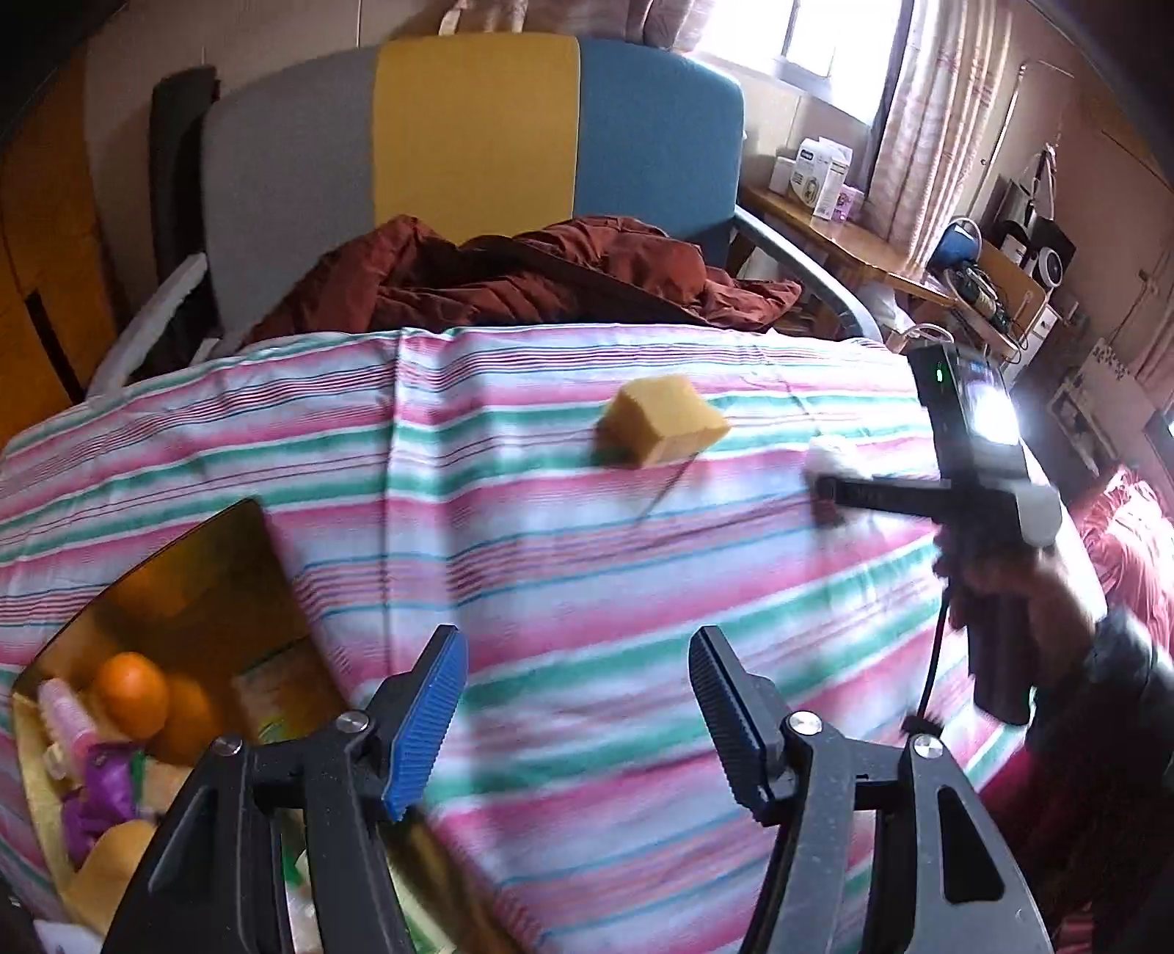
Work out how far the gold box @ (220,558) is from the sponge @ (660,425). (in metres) 0.283 metres
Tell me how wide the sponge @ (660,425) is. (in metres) 0.068 metres
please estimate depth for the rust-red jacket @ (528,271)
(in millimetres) 455 millimetres
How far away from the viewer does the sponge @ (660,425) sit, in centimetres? 28.4 centimetres
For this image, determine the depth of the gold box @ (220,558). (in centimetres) 19.8 centimetres
